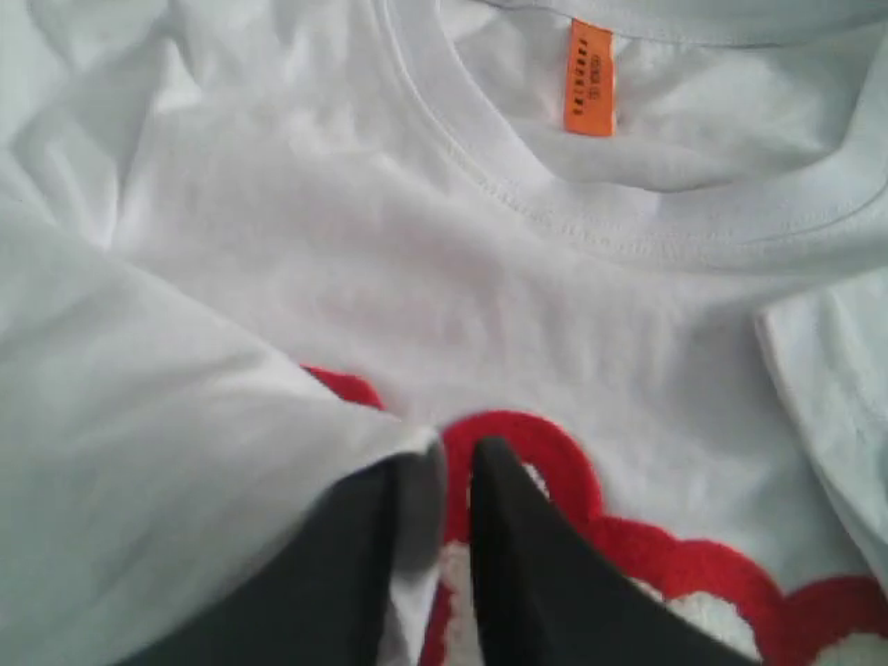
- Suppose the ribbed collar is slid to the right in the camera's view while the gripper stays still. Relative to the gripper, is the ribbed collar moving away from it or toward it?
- Away from it.
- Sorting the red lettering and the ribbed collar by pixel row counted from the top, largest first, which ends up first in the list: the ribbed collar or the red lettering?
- The red lettering.
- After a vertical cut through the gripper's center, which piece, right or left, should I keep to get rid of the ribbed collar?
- Left.
